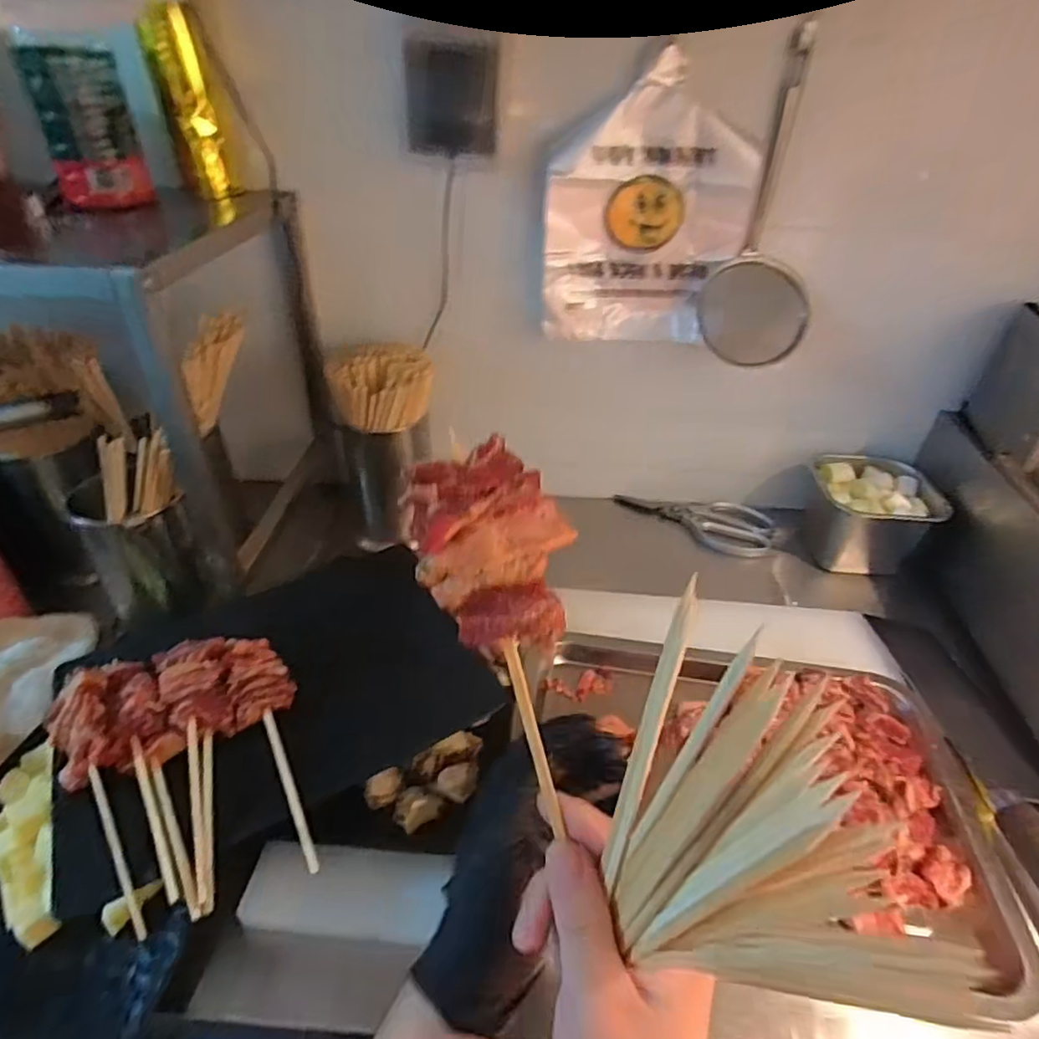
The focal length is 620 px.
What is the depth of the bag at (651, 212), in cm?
62.2
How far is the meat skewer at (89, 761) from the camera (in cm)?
40.6
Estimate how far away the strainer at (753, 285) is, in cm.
60.5
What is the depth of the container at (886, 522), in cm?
75.2
